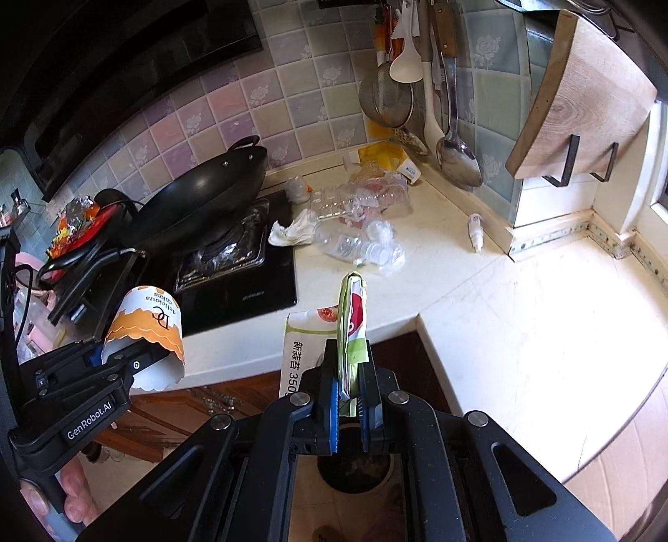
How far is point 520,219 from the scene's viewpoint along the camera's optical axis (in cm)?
32.9

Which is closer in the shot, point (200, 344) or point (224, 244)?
point (200, 344)

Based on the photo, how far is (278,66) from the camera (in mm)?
526

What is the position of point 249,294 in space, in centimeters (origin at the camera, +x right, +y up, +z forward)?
(-16.7, -1.7, 44.7)

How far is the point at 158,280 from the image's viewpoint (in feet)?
1.852

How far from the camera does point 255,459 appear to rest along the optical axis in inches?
2.04

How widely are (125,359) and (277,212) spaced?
549 millimetres

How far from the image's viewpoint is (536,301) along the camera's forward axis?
30.5 cm

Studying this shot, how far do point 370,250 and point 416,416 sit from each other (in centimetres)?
36.9

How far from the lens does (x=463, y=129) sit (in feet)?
1.185

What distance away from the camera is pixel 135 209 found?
69.4 centimetres

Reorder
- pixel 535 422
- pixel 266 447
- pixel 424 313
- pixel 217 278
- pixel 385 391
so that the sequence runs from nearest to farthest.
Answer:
pixel 266 447
pixel 385 391
pixel 535 422
pixel 424 313
pixel 217 278

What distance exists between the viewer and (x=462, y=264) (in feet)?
1.267

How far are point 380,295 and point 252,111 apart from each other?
2.173 feet

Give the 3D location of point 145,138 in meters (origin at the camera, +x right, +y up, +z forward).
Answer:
(-0.645, 0.482, 0.560)

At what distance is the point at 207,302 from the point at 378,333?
1.092 feet

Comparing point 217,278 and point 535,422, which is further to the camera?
point 217,278

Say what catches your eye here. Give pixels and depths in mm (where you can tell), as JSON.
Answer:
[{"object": "flattened green-and-white food packet", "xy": [353, 329], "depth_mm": 109}, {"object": "white tissue wad", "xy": [292, 229]}, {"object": "small white dropper bottle", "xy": [475, 229], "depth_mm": 401}, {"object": "counter", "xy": [501, 300], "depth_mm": 324}]
